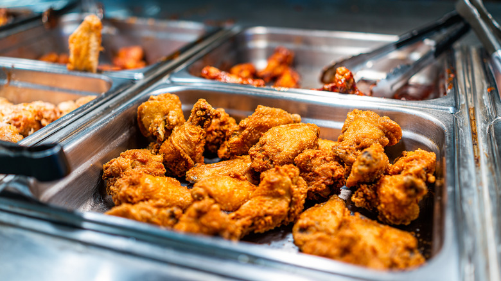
Would the metal tongs located at (x=404, y=42) make it through a 0.09 metres-wide passage? Answer yes or no.
Answer:
yes
Is the fried chicken piece located at (x=354, y=238) or the metal tongs located at (x=404, y=42) the nearer one?
Answer:
the fried chicken piece
length the fried chicken piece located at (x=354, y=238) please
Answer:
0.077 metres
